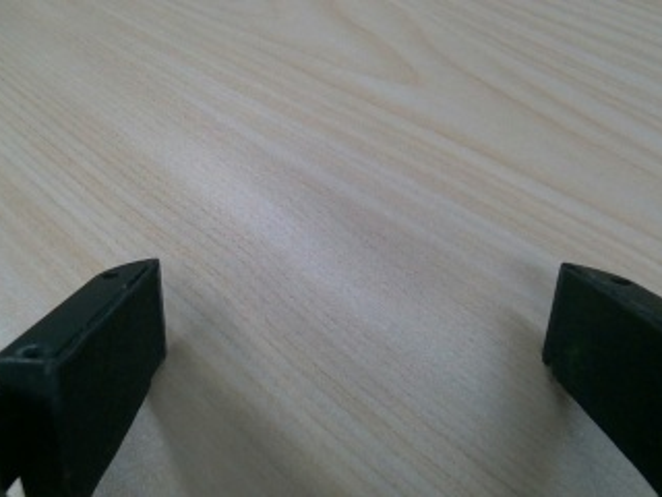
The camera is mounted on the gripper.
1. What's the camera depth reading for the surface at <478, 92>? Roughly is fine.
14cm.
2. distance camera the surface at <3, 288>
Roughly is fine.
10cm.
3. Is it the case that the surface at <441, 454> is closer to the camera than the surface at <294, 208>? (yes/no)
Yes.
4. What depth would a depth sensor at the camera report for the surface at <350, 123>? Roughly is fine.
13cm.
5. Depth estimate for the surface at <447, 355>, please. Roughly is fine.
10cm.
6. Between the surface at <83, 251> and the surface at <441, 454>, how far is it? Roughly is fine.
9cm.
